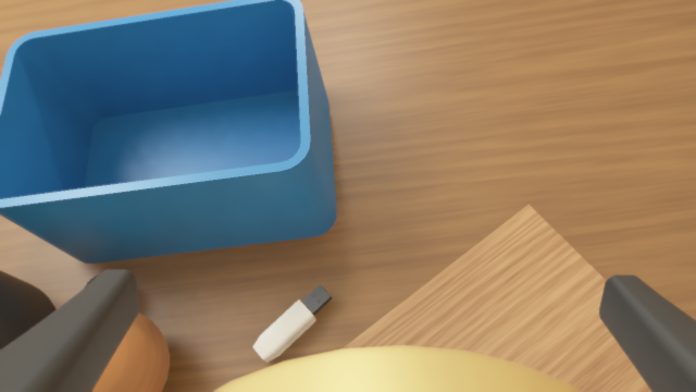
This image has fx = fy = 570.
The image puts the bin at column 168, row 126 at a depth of 32.5cm.
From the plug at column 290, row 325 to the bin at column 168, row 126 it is 14.2cm.
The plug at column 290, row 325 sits 25.9cm from the camera.
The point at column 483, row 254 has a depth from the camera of 27.0cm.
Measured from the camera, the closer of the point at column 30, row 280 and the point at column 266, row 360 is the point at column 266, row 360.
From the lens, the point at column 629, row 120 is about 29.3cm away.
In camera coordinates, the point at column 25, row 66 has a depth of 27.6cm.
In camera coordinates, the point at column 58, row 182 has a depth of 29.1cm.
